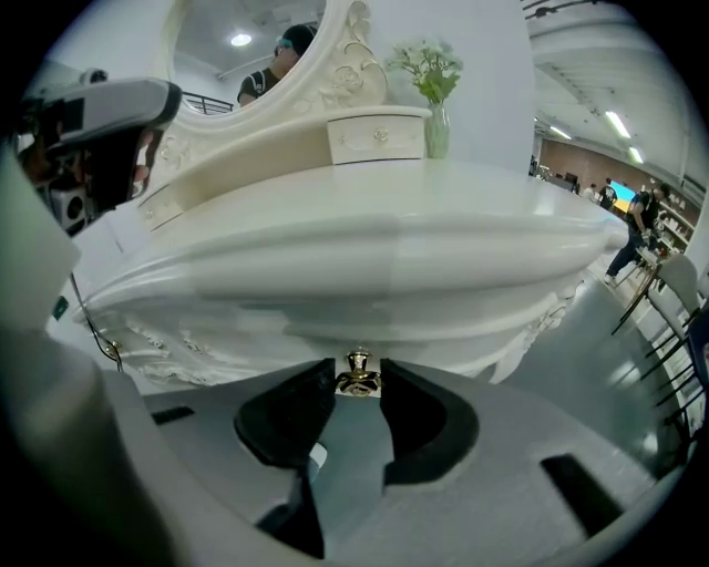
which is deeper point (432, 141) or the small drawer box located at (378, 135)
Point (432, 141).
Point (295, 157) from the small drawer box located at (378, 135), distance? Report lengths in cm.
About 16.8 cm, straight-line.
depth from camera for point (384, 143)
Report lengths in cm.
23.8 cm, roughly.
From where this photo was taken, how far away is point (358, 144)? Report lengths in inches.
9.5 in from the camera.
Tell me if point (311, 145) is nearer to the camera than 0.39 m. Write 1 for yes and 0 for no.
1
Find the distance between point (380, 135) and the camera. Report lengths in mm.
Maybe 228 mm.
